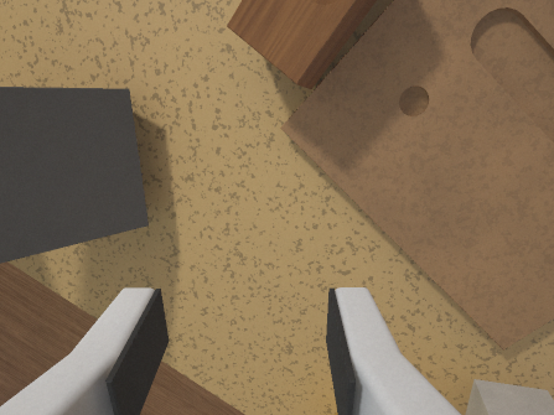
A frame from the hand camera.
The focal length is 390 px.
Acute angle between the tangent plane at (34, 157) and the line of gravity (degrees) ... 31
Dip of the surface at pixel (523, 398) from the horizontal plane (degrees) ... 90
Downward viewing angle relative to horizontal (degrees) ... 72
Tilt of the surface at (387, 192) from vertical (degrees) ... 90
